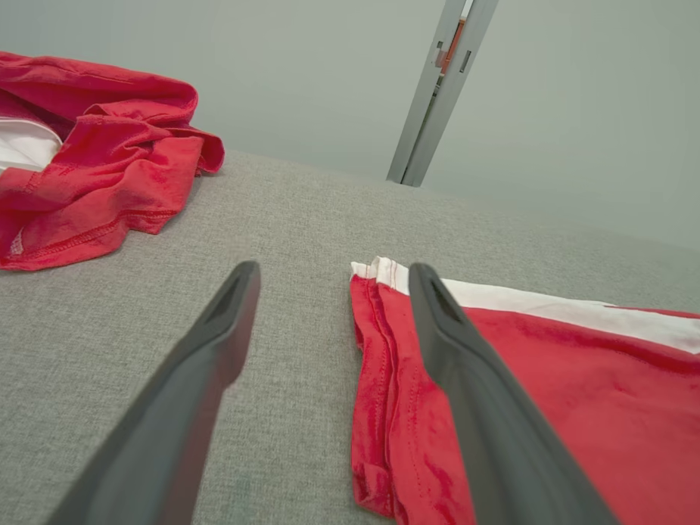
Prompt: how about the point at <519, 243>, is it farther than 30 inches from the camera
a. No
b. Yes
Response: a.

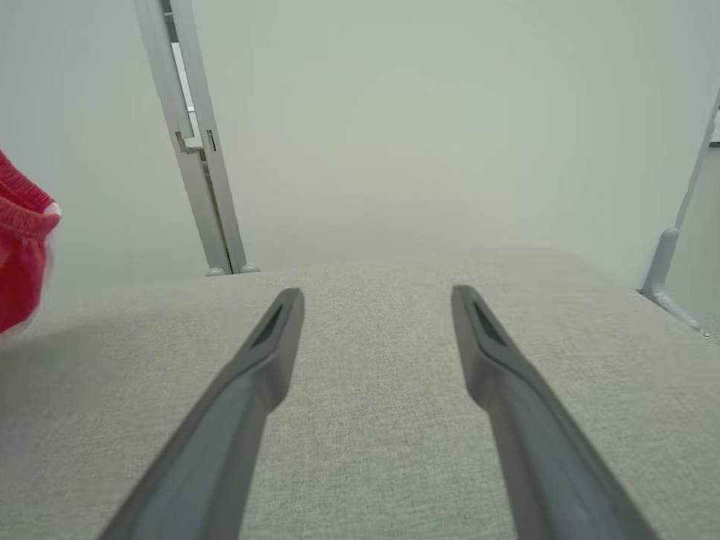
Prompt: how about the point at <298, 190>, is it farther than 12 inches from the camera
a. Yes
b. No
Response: a.

